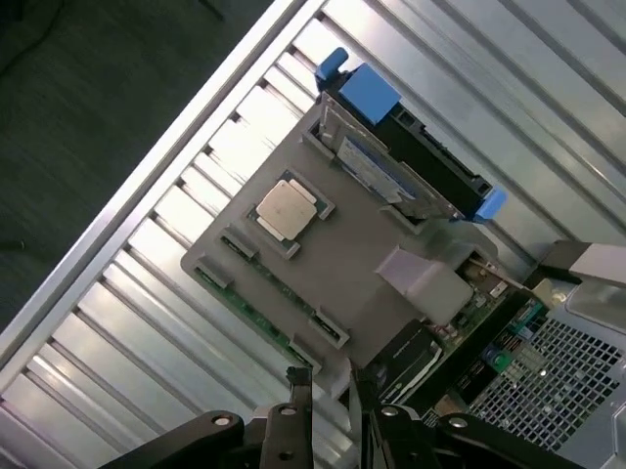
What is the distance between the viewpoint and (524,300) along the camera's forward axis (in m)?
0.341

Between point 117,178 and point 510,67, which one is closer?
point 510,67

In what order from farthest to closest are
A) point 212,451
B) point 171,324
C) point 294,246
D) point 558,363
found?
1. point 171,324
2. point 294,246
3. point 558,363
4. point 212,451

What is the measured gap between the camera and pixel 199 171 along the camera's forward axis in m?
0.357

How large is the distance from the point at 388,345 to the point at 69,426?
319 mm

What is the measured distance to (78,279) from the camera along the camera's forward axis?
36.4 cm

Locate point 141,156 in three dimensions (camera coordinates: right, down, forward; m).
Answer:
(-0.534, -0.257, 1.196)

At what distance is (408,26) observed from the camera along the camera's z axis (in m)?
0.350

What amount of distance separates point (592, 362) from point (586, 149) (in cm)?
21.0

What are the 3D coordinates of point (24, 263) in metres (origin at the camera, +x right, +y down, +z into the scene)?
(-0.918, 0.077, 1.217)

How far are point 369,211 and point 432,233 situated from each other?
62 mm

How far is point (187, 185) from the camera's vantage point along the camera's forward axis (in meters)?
0.362

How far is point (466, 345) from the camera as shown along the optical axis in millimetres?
355

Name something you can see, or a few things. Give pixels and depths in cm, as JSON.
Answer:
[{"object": "blue carrier", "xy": [390, 166], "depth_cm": 22.0}, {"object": "silver-lidded processor", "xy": [288, 207], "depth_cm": 33.5}, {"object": "ram", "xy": [257, 318], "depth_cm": 34.4}]

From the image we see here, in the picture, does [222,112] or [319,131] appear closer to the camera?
[319,131]

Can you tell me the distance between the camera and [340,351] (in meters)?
0.358

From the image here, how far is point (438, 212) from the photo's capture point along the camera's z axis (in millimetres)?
228

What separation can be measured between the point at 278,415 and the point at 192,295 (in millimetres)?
280
